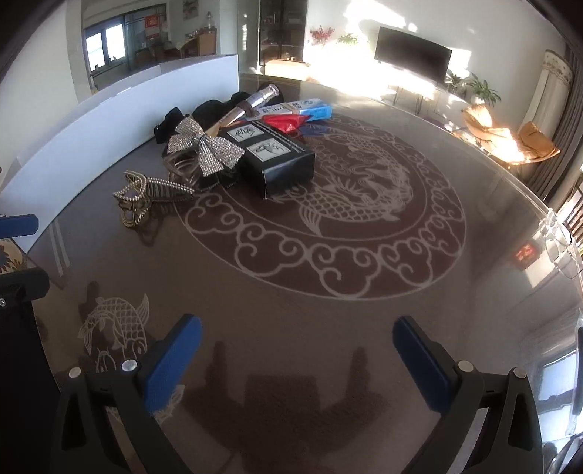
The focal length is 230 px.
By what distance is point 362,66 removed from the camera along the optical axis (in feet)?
6.96

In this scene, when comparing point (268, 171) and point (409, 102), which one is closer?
point (268, 171)

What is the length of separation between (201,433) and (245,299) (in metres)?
0.10

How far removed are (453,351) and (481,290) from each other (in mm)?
79

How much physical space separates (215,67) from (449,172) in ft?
1.43

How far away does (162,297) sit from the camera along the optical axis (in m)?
0.15

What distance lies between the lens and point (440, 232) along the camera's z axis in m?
0.20

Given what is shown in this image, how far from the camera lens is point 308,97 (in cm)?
42.6

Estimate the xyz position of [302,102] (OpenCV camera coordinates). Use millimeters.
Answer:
(16, -215, 318)

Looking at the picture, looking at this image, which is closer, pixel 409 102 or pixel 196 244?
pixel 196 244

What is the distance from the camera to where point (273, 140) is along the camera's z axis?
0.21 m

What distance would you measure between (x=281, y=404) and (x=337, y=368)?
1.67 inches

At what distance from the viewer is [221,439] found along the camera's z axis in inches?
3.57

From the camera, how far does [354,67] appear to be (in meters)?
2.18

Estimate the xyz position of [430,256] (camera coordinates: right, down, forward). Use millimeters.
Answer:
(130, 16, 183)

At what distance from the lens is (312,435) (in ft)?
0.32

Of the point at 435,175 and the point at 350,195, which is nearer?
the point at 350,195

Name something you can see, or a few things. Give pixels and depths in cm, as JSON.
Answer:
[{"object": "black box", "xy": [277, 156], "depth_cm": 20.1}, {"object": "blue-and-white carton", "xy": [306, 109], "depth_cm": 29.8}, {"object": "bow", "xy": [203, 146], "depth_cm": 19.0}, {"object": "red wrapper", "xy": [288, 122], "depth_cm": 27.8}]
